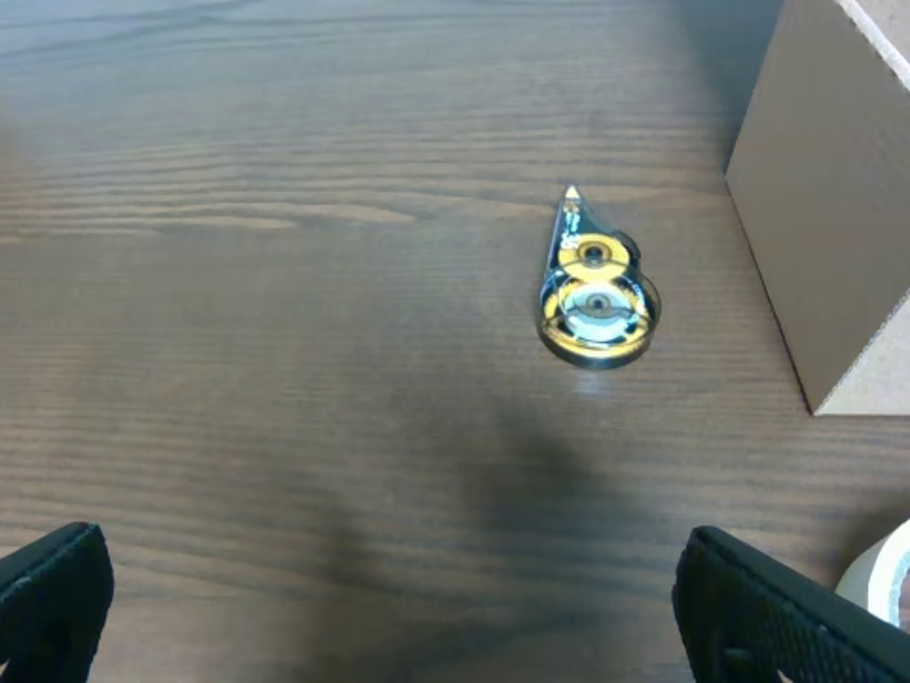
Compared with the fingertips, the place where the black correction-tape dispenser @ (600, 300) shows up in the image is higher.
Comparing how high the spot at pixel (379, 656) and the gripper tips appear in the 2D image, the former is lower.
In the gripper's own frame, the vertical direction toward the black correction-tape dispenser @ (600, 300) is down.
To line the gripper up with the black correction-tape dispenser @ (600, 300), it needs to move 8.5cm to the right.
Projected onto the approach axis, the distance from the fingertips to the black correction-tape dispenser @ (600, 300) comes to 15.7cm.
